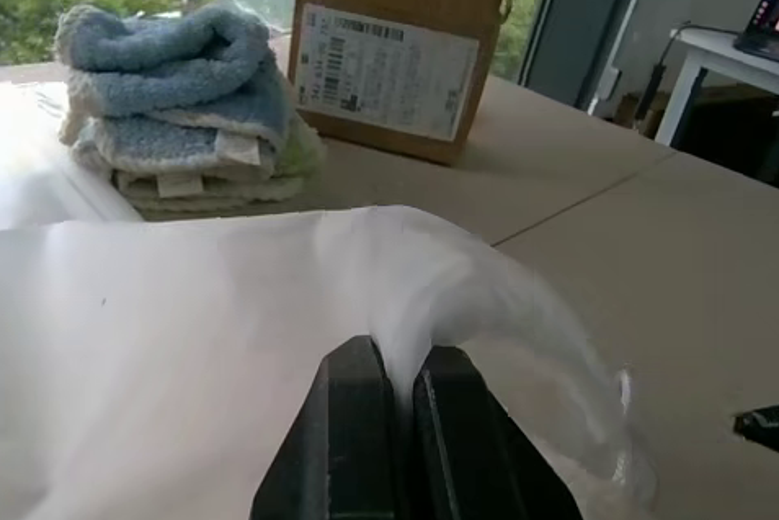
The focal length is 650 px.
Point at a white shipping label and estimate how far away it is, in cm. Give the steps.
Position in the image: (369, 71)
Endpoints: (300, 55), (467, 91)
Span in pixels = √((467 − 300)² + (91 − 55)²) = 171 px
Real span ≈ 12.1 cm
Distance from the camera = focal length × real span ÷ span in pixels = 650 × 12.1 ÷ 171 = 46.0 cm
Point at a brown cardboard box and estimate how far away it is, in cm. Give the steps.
Position in the image: (396, 25)
Endpoints: (294, 18), (488, 62)
Span in pixels = √((488 − 294)² + (62 − 18)²) = 199 px
Real span ≈ 13.7 cm
Distance from the camera = focal length × real span ÷ span in pixels = 650 × 13.7 ÷ 199 = 44.7 cm
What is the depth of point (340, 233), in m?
0.13
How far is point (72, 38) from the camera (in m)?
0.34
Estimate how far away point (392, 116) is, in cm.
46.5
